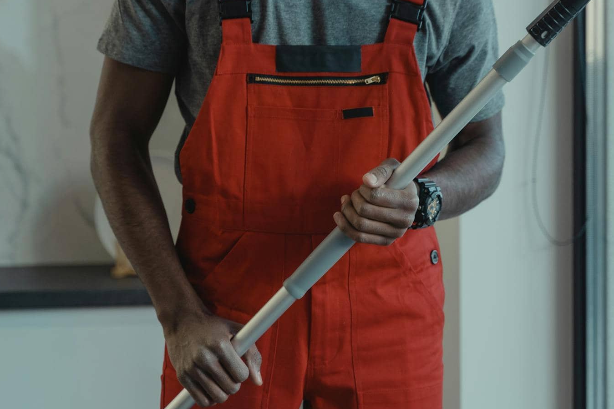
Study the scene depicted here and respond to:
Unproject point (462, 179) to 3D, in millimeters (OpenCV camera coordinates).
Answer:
(194, -31, 967)

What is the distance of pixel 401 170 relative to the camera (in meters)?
0.78

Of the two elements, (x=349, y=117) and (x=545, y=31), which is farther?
(x=349, y=117)

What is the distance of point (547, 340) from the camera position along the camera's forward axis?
5.43 feet

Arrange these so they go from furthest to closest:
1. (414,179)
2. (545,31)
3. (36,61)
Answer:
(36,61)
(414,179)
(545,31)

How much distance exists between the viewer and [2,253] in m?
2.18

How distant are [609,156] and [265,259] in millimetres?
911

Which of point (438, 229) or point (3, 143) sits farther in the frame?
point (3, 143)

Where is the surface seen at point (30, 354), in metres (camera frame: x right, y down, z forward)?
(-0.62, 0.34, 1.78)

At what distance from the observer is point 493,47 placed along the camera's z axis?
1026mm

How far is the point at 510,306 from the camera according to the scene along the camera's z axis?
64.3 inches

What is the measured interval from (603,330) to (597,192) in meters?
0.28

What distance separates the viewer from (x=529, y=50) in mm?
720

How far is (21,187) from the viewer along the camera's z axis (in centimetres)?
217

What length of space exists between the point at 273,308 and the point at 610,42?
1.02m

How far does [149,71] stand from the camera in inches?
37.3

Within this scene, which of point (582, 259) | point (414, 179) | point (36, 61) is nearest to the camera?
point (414, 179)

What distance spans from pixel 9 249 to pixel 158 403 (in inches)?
26.7

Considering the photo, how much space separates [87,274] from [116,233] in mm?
1098

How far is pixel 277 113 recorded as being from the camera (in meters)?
0.89

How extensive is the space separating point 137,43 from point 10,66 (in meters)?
1.37

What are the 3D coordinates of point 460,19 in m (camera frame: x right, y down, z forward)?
(0.19, -0.23, 0.98)

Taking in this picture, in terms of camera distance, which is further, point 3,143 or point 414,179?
point 3,143
